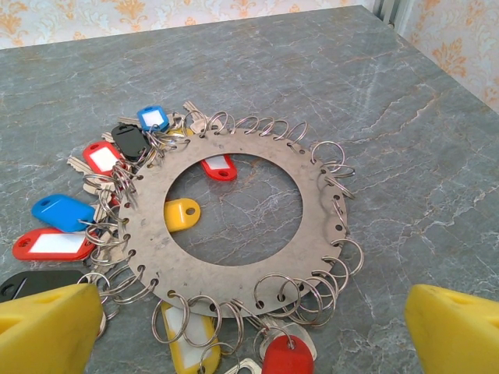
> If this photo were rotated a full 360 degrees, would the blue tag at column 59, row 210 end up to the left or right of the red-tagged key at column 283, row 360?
Left.
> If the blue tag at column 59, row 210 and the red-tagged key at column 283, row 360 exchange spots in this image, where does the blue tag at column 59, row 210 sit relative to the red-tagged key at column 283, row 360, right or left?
Right.
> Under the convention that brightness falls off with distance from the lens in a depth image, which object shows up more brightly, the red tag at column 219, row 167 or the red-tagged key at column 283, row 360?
The red-tagged key.
